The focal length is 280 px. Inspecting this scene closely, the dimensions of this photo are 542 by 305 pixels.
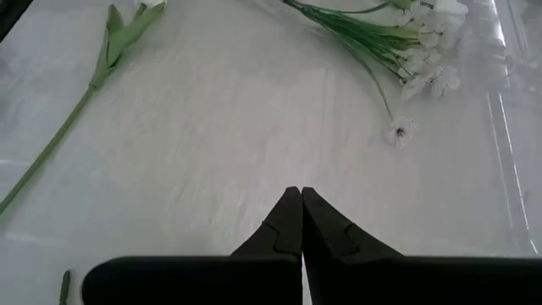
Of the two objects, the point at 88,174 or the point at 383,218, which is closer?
the point at 88,174

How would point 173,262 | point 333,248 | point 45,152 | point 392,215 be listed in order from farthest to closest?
point 392,215 > point 45,152 > point 333,248 > point 173,262

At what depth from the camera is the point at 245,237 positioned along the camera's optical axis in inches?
9.00

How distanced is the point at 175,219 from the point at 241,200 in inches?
2.20

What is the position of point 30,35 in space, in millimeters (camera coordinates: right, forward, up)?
(-230, 254, 111)

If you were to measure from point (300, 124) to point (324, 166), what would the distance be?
4.8 cm

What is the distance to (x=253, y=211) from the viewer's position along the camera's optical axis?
23.7 centimetres

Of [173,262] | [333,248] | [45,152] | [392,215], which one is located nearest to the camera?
[173,262]

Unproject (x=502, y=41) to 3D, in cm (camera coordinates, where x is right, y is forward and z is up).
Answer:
(32.6, 38.8, 16.1)

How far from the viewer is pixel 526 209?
29.4 centimetres

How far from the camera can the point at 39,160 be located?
0.217 metres

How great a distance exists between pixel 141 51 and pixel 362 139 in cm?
24.1

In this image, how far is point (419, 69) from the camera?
0.336 metres

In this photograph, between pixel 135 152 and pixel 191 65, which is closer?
pixel 135 152

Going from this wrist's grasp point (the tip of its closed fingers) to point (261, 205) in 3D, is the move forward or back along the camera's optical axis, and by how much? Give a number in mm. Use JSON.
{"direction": "forward", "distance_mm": 131}

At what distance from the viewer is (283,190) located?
0.249m

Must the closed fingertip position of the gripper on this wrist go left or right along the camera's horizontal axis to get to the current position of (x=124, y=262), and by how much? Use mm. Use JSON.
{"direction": "left", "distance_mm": 29}

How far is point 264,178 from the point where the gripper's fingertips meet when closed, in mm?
142

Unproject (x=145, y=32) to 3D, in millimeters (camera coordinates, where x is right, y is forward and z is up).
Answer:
(-134, 279, 125)

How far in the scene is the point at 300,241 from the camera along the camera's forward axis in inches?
2.53

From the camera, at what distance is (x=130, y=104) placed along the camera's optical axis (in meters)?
0.249

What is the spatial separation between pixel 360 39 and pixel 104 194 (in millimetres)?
306

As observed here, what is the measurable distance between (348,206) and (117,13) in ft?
0.984

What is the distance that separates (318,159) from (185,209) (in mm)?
130

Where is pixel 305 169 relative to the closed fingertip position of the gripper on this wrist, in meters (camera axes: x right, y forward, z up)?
(0.018, 0.151, 0.003)

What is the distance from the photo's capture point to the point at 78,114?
23.6 centimetres

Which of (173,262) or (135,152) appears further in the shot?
(135,152)
